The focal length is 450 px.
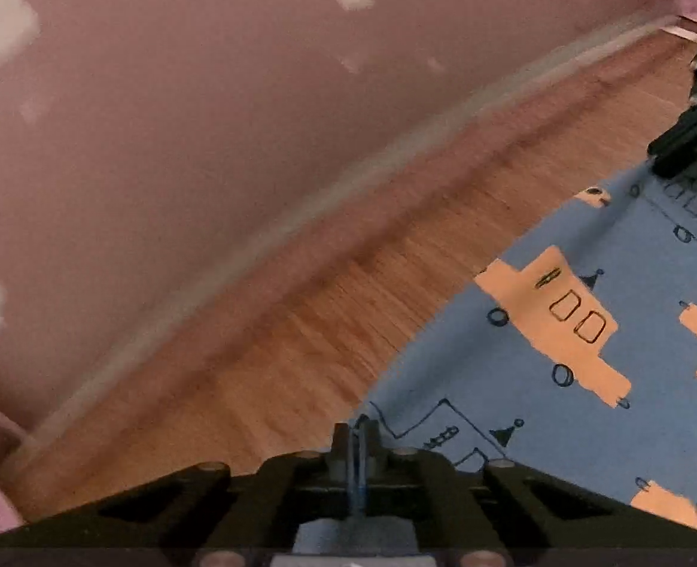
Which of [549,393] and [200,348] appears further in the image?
[200,348]

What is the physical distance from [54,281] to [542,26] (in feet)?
1.63

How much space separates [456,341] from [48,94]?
0.895ft

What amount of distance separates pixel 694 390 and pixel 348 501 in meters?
0.16

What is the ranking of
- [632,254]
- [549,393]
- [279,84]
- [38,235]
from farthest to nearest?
1. [279,84]
2. [38,235]
3. [632,254]
4. [549,393]

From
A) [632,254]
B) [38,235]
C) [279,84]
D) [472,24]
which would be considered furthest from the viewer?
[472,24]

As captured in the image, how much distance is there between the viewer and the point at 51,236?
0.803ft

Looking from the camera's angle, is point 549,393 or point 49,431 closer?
point 549,393

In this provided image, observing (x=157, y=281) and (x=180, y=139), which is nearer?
(x=180, y=139)

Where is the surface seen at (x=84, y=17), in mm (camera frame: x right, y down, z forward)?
(-158, -166, 198)

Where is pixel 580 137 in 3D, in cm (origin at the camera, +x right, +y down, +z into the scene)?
(17.2, -11.3, 28.8)

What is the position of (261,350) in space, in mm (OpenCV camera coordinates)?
(-48, 37, 241)

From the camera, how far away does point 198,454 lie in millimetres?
206

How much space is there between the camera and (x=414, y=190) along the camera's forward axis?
294mm

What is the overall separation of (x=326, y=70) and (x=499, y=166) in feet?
0.46

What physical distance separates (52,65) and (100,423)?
225 mm

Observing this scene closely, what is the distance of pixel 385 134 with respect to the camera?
34.9cm

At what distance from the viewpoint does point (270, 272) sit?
28.2cm

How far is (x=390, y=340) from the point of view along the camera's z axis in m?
0.22

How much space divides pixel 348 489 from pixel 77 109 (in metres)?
0.26

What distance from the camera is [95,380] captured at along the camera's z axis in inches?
11.06

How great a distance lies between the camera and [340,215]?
0.30 meters

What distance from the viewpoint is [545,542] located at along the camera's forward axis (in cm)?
5.9
